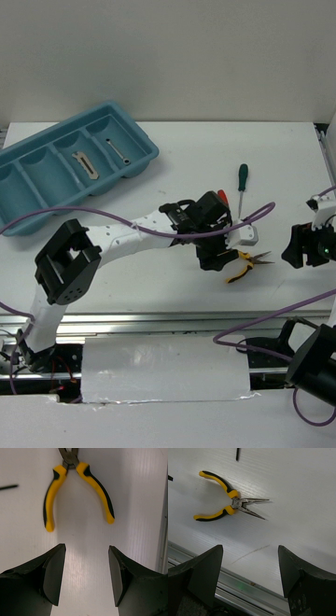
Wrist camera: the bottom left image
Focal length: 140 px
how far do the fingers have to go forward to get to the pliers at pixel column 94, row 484 About 3.3 inches
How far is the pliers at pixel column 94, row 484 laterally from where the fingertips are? Right: 0.4 inches
